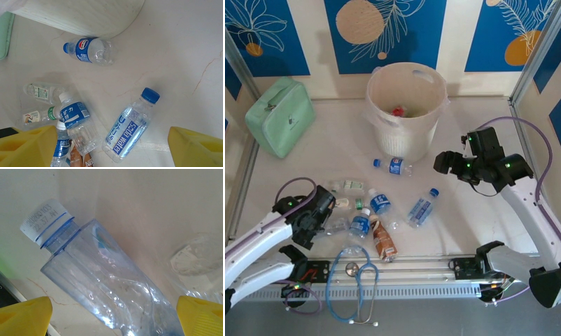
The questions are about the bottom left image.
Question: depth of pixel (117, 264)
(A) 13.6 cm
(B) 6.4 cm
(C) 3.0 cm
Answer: A

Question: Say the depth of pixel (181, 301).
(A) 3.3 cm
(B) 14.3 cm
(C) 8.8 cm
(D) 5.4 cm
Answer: C

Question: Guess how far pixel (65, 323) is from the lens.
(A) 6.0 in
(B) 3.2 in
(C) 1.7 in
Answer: A

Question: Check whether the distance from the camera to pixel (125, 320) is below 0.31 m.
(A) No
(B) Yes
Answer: B

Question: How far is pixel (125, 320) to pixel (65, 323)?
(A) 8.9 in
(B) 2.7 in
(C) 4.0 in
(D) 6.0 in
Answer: B

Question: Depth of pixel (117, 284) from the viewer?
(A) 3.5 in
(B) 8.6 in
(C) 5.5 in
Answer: C

